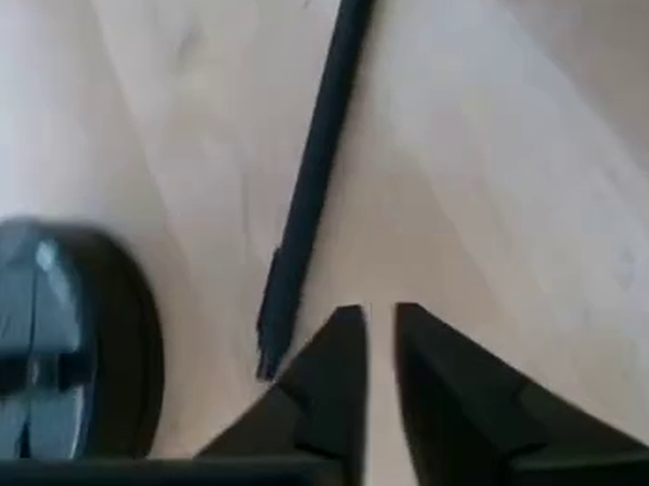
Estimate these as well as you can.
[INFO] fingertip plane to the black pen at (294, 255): 82 mm
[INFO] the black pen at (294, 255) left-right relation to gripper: left
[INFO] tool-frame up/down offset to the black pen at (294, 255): 22 mm down
